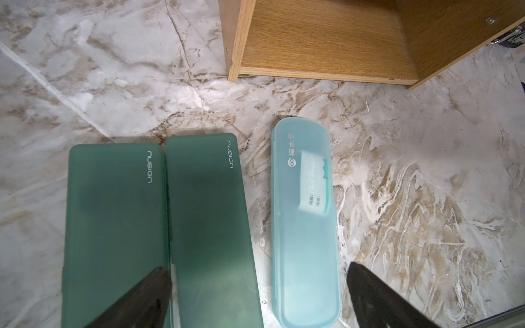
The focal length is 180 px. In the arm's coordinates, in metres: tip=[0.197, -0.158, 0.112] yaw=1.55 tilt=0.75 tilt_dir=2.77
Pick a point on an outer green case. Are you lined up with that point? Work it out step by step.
Outer green case: at (212, 254)
Where the gripper would land if it went straight down: (233, 249)
Error right in the image ≈ -0.019 m
Error up in the image ≈ -0.003 m
Image right, in the arm's axes = (cos(yaw), sin(yaw)) = (cos(1.55), sin(1.55)) = (0.021, 1.000)
Image up, in the arm's axes = (-sin(yaw), cos(yaw)) = (-1.000, 0.021)
Move = error right × image right + error up × image up = -0.019 × (0.021, 1.000) + (-0.003) × (-1.000, 0.021) = (0.003, -0.019) m
Target = tip + move = (0.197, -0.158) + (0.003, -0.019) = (0.200, -0.177) m
Distance to move = √(0.003² + (-0.019)²) = 0.019 m
Lined up (within 0.02 m)? 0.019 < 0.02, so yes
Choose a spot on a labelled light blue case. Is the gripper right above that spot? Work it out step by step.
Labelled light blue case: at (305, 268)
Where the gripper would land if it went straight down: (233, 249)
Error right in the image ≈ 0.077 m
Error up in the image ≈ -0.022 m
Image right, in the arm's axes = (cos(yaw), sin(yaw)) = (cos(1.55), sin(1.55)) = (0.021, 1.000)
Image up, in the arm's axes = (-sin(yaw), cos(yaw)) = (-1.000, 0.021)
Move = error right × image right + error up × image up = 0.077 × (0.021, 1.000) + (-0.022) × (-1.000, 0.021) = (0.024, 0.077) m
Target = tip + move = (0.197, -0.158) + (0.024, 0.077) = (0.221, -0.081) m
Distance to move = √(0.024² + 0.077²) = 0.081 m
Lined up (within 0.02 m)? 0.081 ≥ 0.02, so no
